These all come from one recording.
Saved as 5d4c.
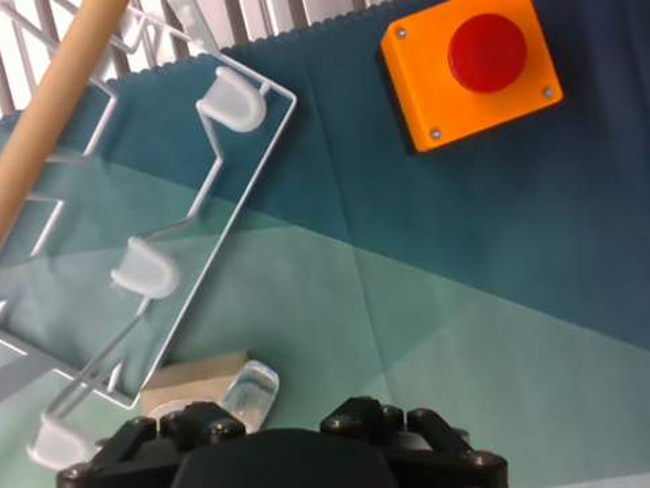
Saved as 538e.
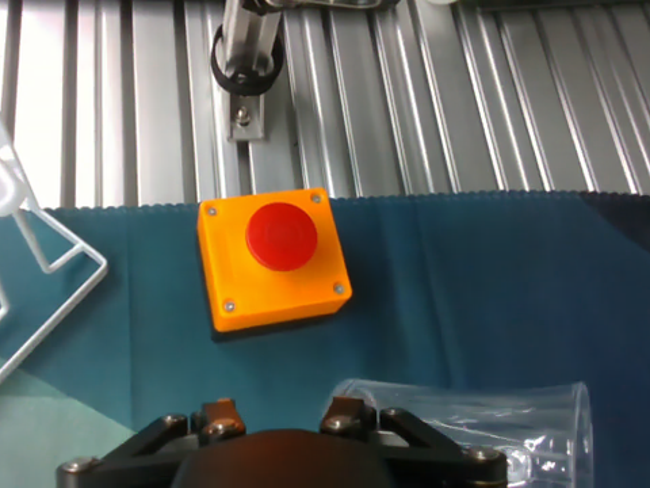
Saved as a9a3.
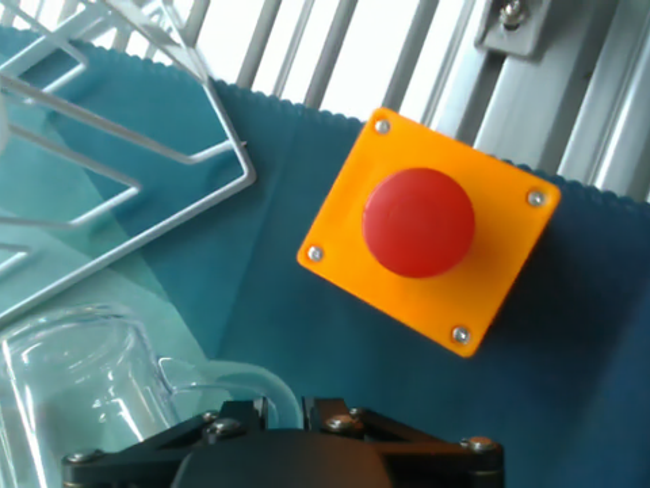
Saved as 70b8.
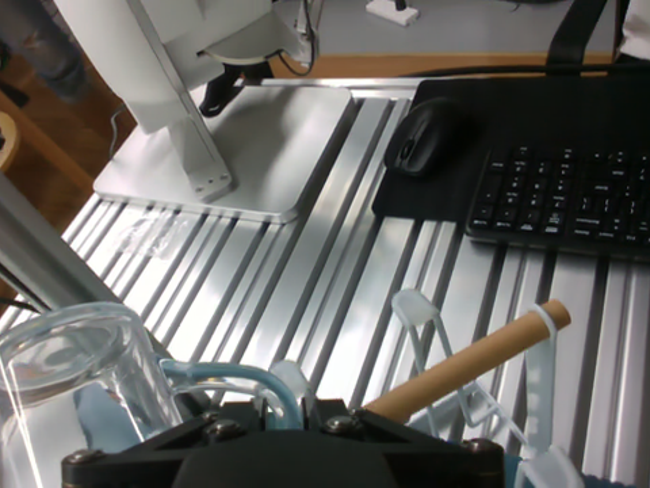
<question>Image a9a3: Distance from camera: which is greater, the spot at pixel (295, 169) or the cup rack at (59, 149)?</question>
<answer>Farther: the spot at pixel (295, 169)</answer>
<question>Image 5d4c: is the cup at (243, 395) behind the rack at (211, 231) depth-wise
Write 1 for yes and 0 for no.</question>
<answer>0</answer>
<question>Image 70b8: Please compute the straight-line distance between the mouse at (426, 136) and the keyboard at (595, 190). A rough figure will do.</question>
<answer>They're about 162mm apart.</answer>
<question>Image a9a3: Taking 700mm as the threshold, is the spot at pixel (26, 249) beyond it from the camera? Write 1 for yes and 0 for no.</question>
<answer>0</answer>
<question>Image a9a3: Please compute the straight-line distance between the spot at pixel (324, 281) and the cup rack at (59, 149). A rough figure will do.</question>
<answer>About 138mm.</answer>
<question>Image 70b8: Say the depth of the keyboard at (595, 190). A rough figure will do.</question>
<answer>Looks like 532mm.</answer>
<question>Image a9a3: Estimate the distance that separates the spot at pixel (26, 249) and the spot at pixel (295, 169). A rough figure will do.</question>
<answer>Roughly 160mm.</answer>
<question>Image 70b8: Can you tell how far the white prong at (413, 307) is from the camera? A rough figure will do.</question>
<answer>Somewhere near 335mm.</answer>
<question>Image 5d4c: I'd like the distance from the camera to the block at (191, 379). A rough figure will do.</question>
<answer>I'd say 356mm.</answer>
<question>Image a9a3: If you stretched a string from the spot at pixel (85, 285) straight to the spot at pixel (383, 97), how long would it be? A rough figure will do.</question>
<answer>About 191mm.</answer>
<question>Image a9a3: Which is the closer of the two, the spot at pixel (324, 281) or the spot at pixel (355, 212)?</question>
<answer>The spot at pixel (355, 212) is closer to the camera.</answer>
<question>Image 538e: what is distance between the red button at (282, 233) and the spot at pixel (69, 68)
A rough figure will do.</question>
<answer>About 226mm apart.</answer>
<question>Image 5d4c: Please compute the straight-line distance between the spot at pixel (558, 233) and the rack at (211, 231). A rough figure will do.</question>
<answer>~229mm</answer>
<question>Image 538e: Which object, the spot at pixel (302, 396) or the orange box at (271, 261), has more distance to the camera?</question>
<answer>The spot at pixel (302, 396), I'd say.</answer>
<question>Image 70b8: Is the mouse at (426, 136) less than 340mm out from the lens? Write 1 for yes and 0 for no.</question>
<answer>0</answer>
